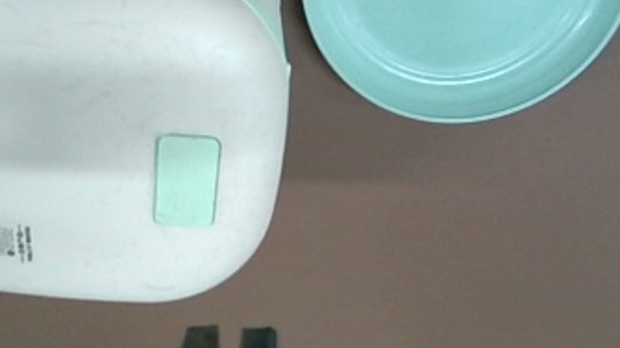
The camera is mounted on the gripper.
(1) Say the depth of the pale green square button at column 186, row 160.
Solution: ~28.7 centimetres
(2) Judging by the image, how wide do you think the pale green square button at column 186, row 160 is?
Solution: ~2.5 centimetres
